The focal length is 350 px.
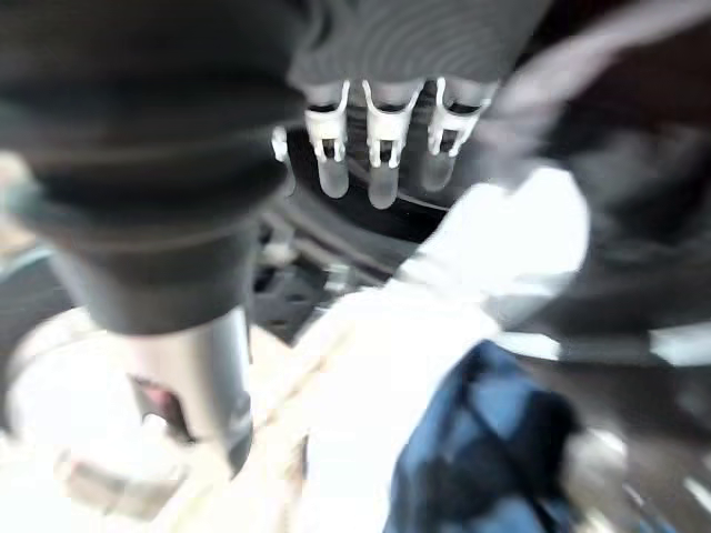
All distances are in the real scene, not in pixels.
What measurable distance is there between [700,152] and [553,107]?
74 millimetres

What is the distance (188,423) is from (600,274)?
0.807ft

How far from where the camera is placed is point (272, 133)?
6.2 cm

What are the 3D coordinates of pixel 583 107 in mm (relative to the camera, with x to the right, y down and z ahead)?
(132, -95, 189)

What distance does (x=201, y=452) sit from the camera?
90 millimetres

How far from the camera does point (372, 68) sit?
0.224 ft

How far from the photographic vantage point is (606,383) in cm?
21.2

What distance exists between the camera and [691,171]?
0.591 feet

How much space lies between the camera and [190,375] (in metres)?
0.075

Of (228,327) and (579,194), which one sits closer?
(228,327)

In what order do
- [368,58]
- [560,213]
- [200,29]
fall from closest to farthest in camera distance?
[200,29], [368,58], [560,213]

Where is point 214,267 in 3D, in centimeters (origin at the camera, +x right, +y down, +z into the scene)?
(-2.3, -0.3, 6.6)

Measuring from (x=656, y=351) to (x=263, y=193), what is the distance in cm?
24.8

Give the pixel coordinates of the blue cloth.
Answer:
(478,445)

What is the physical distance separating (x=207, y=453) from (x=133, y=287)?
0.052 metres

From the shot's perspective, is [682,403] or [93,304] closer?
[93,304]

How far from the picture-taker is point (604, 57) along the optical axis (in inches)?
6.63

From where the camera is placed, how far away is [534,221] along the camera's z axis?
0.741 ft

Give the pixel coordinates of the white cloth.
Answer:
[444,322]
